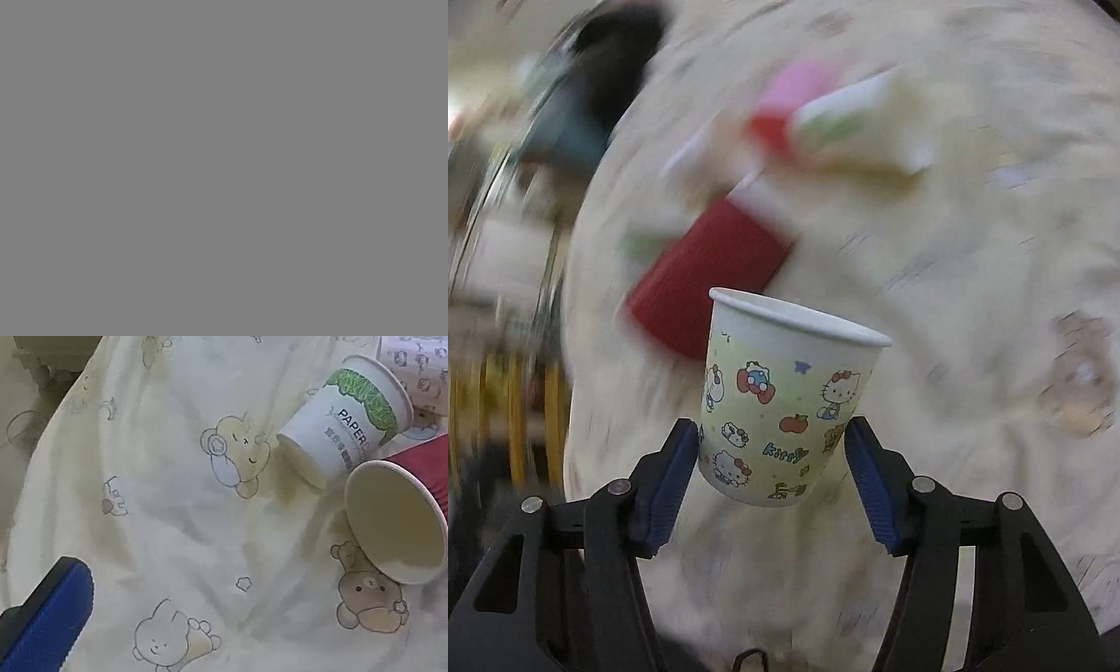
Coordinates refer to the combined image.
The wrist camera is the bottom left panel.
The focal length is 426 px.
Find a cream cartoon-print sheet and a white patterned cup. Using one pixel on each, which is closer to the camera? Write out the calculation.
Cream cartoon-print sheet: pixel (269, 655), depth ≈ 22.7 cm
White patterned cup: pixel (425, 372), depth ≈ 33.5 cm
Depths: 22.7 < 33.5
Closer to the camera: cream cartoon-print sheet
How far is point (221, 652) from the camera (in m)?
0.22
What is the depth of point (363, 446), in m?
0.29
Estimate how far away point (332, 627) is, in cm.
24.1
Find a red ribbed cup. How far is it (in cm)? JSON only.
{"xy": [434, 506], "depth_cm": 22.2}
